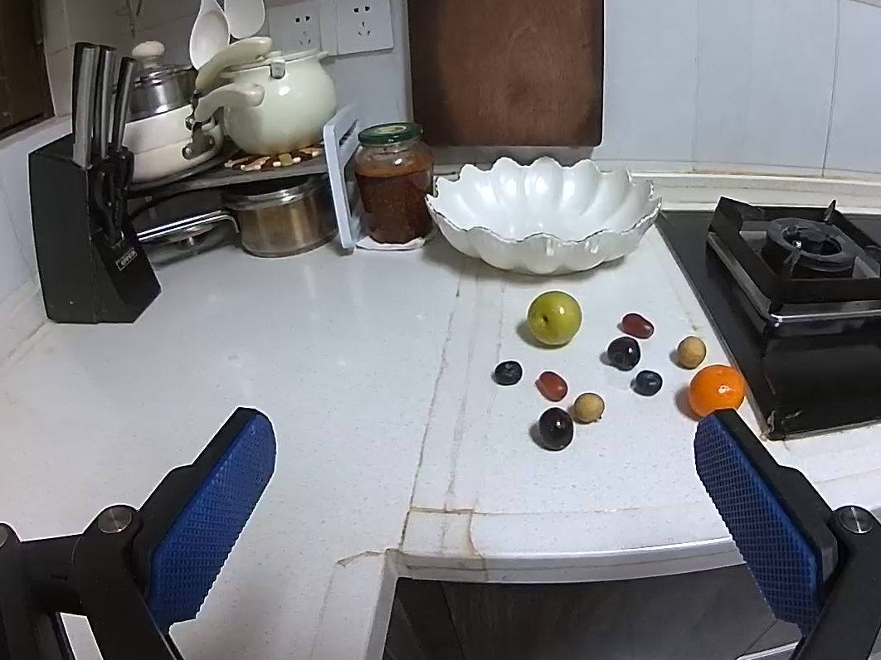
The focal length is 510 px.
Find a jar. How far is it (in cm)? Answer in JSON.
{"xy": [393, 182], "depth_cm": 61.2}
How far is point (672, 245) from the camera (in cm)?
61.5
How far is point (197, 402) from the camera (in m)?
0.395
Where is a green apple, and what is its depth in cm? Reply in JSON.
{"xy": [555, 317], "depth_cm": 43.4}
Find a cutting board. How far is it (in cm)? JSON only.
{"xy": [505, 11], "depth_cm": 62.7}
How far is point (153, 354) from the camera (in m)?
0.457
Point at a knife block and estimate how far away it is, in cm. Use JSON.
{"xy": [89, 235], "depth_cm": 45.2}
